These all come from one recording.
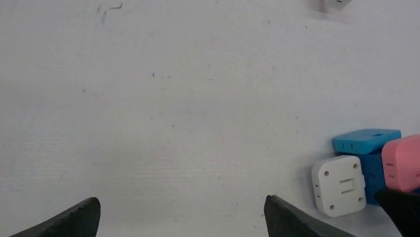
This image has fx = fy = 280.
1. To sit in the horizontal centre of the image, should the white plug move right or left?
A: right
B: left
B
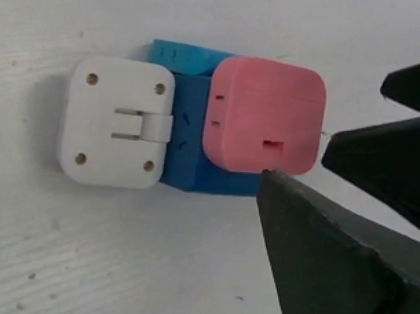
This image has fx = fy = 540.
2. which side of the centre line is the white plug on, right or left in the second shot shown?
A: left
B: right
A
